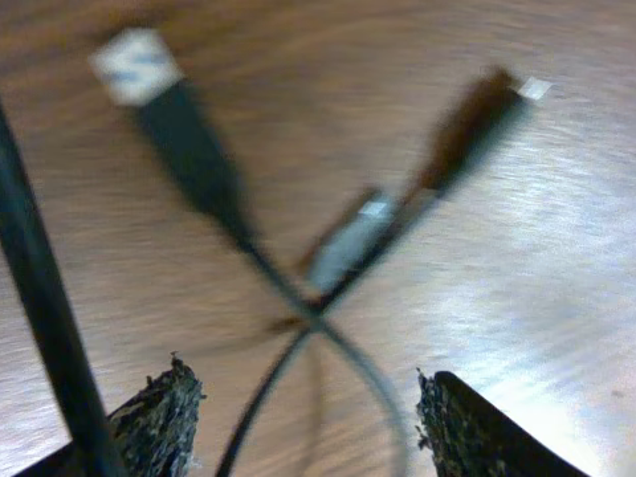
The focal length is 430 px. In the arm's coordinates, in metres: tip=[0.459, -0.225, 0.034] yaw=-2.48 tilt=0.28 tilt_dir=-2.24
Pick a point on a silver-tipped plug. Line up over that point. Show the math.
Silver-tipped plug: at (142, 66)
Spot straight below the gripper: (282, 300)
Error right in the image ≈ -0.031 m
Error up in the image ≈ 0.066 m
Image right, in the arm's axes = (cos(yaw), sin(yaw)) = (cos(-2.48), sin(-2.48)) = (-0.789, -0.614)
Image up, in the arm's axes = (-sin(yaw), cos(yaw)) = (0.614, -0.789)
Move = error right × image right + error up × image up = -0.031 × (-0.789, -0.614) + 0.066 × (0.614, -0.789) = (0.065, -0.033) m
Target = tip + move = (0.459, -0.225) + (0.065, -0.033) = (0.524, -0.258) m
Distance to move = √(0.065² + (-0.033)²) = 0.073 m
Lined up to begin with (within 0.02 m)? 0.073 ≥ 0.02, so no
